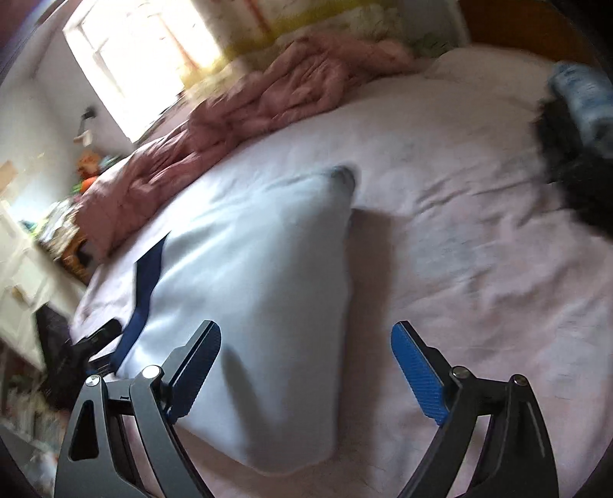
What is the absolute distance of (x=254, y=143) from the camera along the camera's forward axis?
2.067 ft

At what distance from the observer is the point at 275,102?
0.582 m

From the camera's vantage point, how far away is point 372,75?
62.1 cm

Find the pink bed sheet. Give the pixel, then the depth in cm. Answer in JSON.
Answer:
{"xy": [460, 230], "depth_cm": 16.8}

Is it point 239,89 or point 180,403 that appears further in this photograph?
point 239,89

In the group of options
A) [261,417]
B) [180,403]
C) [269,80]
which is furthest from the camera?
[269,80]

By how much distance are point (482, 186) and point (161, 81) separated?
1.818 meters

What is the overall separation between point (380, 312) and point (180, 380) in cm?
13.5

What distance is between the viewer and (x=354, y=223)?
23.2 centimetres

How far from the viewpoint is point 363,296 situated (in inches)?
6.86

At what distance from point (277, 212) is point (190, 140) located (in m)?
0.719

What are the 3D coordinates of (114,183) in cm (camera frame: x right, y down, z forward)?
(-67.6, -26.3, 59.6)

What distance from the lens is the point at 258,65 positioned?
85.7 cm

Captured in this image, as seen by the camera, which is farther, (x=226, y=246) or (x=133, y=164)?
(x=133, y=164)

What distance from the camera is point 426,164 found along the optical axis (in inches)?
9.55

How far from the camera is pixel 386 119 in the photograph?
1.229ft

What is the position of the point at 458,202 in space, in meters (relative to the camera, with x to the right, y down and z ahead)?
(0.148, -0.053, 0.187)

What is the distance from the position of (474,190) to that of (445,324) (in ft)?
0.486
